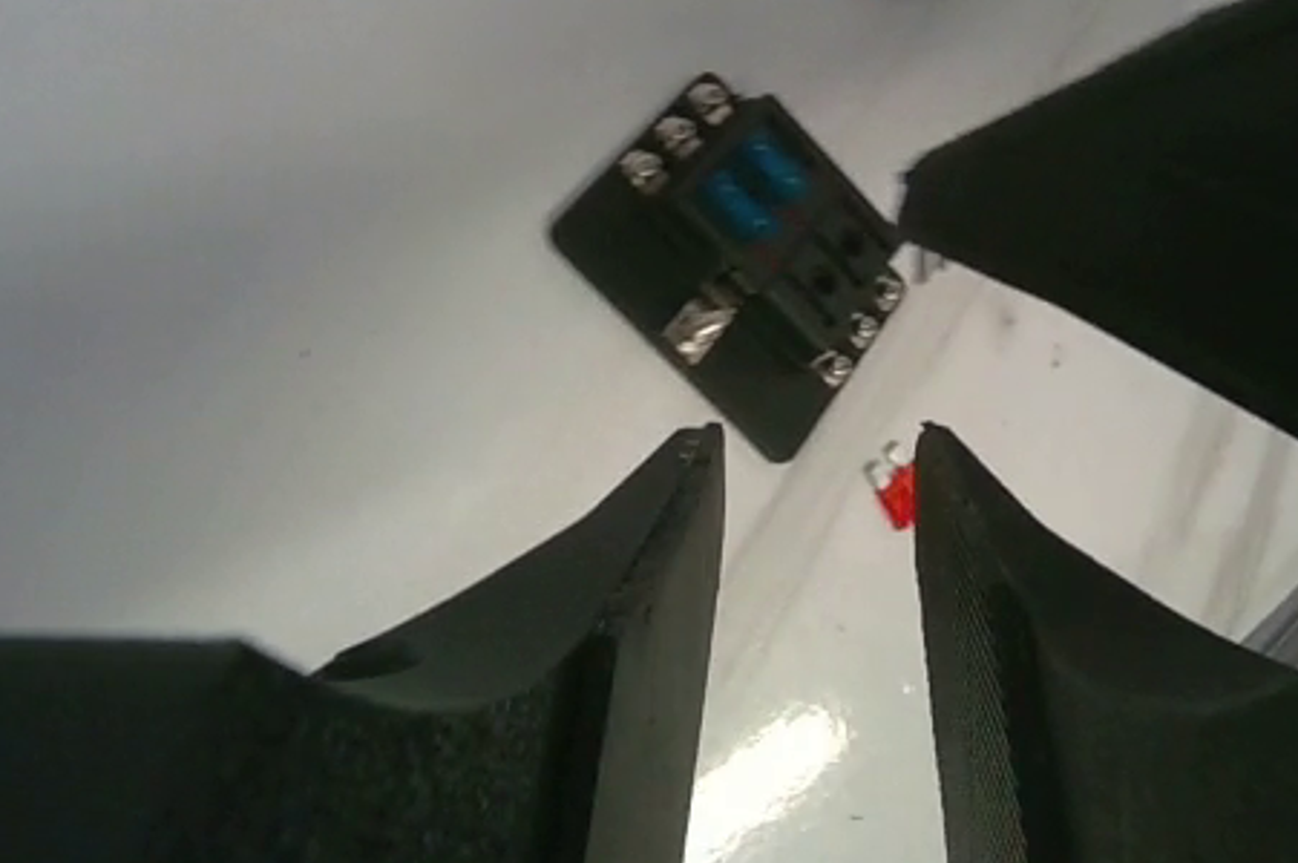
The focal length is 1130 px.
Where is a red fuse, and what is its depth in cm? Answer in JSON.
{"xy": [890, 473], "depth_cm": 31.3}
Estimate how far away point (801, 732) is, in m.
0.28
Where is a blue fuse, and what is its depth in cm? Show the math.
Location: (732, 202)
Edge pixels: (707, 179), (759, 237)
Apparent size = √((759 − 707)² + (237 − 179)²) = 78 px
Actual size ≈ 1.9 cm
Distance from the camera = focal length × actual size ÷ apparent size = 1130 × 1.9 ÷ 78 = 27.5 cm
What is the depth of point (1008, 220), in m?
0.16
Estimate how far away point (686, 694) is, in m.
0.11
